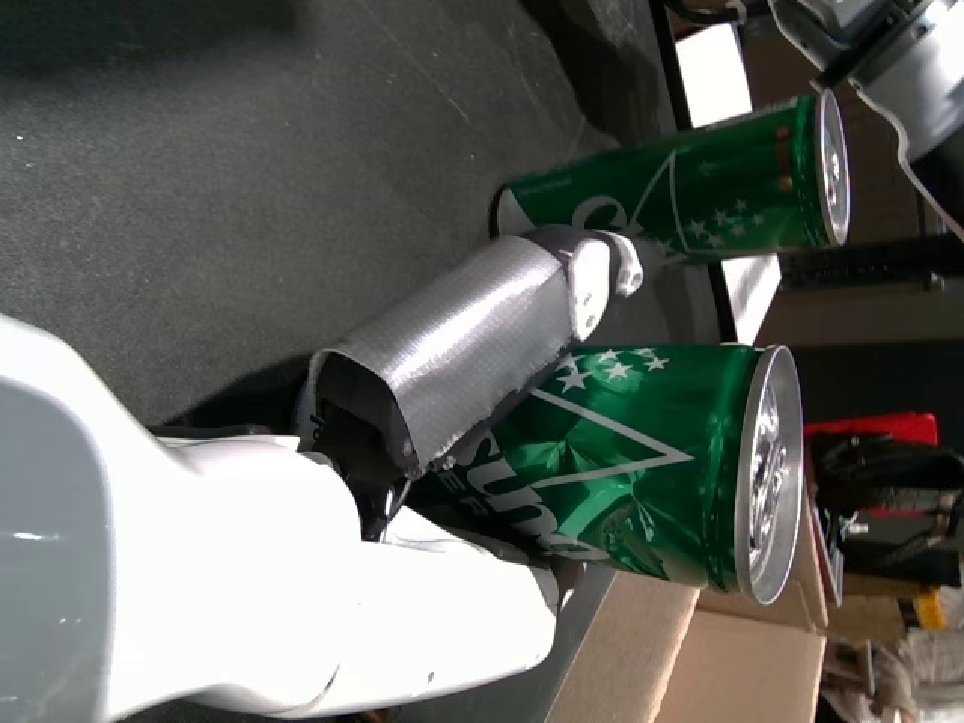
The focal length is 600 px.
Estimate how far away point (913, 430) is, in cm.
153.0
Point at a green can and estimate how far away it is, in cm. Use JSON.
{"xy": [758, 181], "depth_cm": 19.2}
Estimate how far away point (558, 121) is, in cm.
30.3
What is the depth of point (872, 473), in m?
1.491
